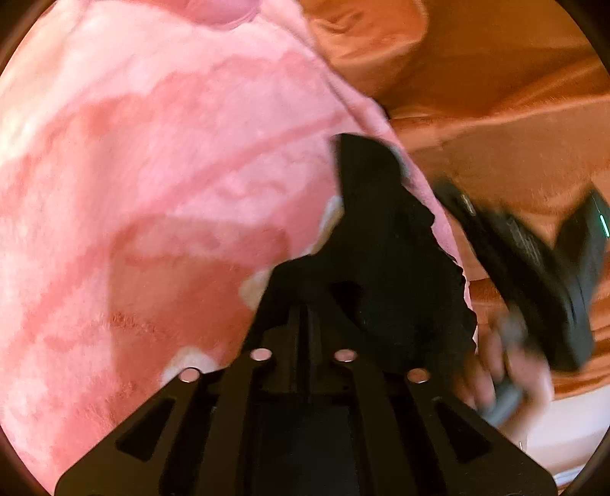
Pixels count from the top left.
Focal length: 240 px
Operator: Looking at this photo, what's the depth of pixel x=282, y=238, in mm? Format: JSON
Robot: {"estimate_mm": 145}
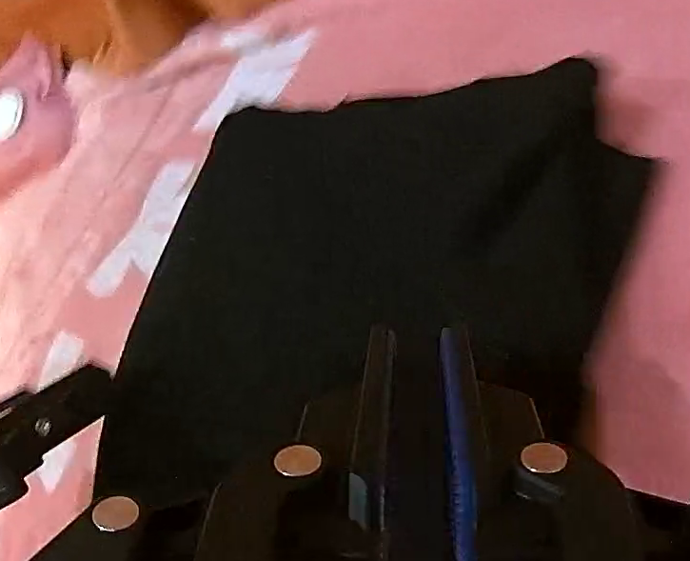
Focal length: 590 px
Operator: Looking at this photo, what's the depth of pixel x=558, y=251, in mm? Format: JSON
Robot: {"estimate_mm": 184}
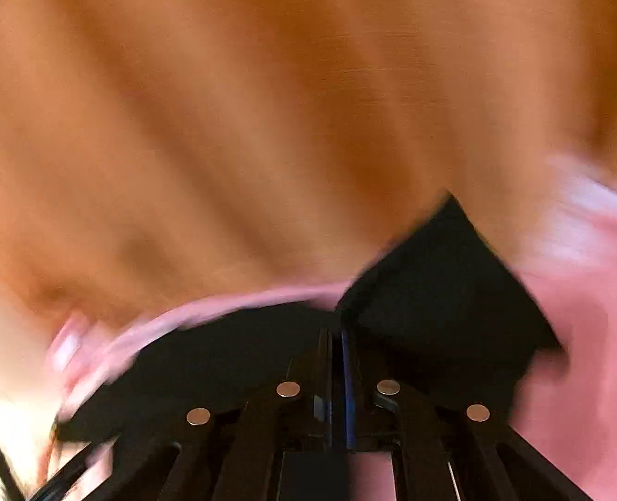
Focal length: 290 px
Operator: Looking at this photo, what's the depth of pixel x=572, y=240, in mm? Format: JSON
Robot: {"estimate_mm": 187}
